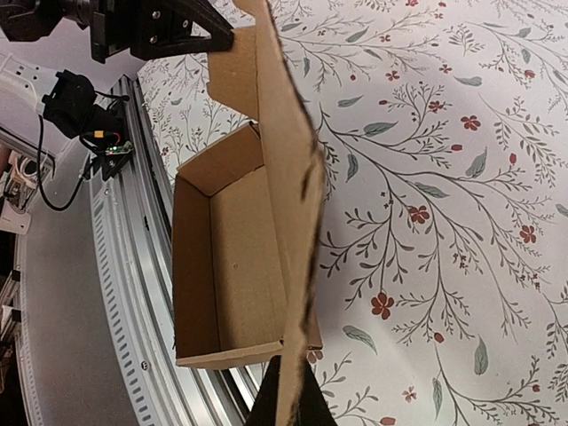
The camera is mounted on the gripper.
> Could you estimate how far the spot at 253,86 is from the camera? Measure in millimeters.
215mm.
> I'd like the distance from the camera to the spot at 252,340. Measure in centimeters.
21.9cm.
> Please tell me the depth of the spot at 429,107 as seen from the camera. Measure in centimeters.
24.0cm.
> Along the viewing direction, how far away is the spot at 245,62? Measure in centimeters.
20.1cm.
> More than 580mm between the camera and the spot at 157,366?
No.
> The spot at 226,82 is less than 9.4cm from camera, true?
No.
